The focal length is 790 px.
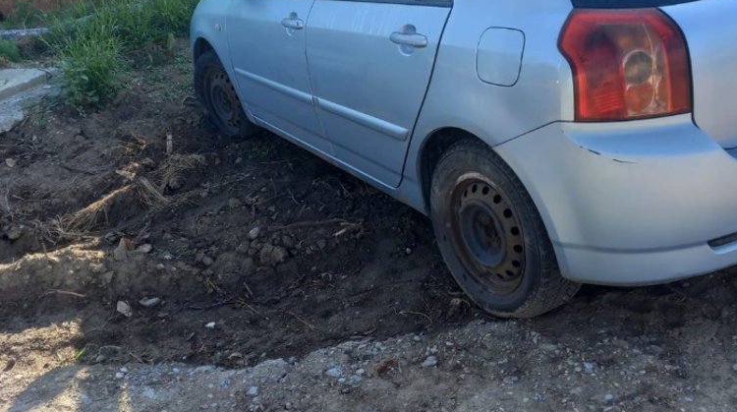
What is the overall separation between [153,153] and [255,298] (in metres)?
1.97

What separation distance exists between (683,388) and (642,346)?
259 mm

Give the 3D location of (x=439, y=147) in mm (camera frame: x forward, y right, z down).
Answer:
(3195, 288, -234)

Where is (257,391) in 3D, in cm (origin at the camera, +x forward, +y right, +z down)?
(298, -41, 69)

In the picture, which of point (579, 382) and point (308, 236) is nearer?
point (579, 382)

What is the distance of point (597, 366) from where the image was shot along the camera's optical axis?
2768 millimetres

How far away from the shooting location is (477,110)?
2.77 m

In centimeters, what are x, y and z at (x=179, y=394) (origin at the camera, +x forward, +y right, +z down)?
(303, -71, 71)

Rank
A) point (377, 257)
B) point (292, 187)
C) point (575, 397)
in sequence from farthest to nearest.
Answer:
point (292, 187) → point (377, 257) → point (575, 397)

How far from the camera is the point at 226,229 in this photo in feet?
14.2

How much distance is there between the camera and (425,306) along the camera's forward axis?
3.42 metres

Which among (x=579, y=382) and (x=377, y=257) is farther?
(x=377, y=257)

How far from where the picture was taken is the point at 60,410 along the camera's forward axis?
3001 millimetres

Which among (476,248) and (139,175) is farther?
(139,175)

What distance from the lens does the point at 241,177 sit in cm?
488

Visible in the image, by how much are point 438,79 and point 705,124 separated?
97 cm

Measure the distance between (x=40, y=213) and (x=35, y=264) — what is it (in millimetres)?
882

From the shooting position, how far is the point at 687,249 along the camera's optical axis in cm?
248

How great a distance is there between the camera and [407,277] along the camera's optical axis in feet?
12.0

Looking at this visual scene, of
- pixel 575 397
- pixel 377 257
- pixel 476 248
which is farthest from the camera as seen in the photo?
pixel 377 257

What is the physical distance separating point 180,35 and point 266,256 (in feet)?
14.1

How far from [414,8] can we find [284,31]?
3.82 ft

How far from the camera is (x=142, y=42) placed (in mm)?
7410
